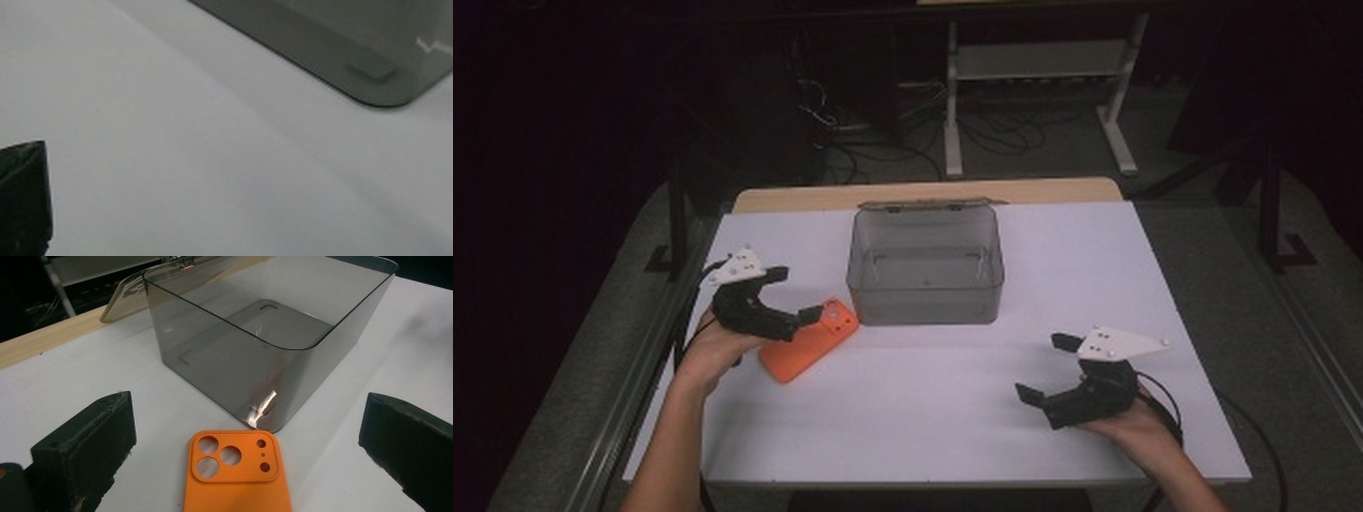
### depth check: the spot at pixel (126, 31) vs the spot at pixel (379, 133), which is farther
the spot at pixel (126, 31)

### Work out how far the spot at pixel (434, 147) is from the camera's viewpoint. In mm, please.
194 mm

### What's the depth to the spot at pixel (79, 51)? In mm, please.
267 mm

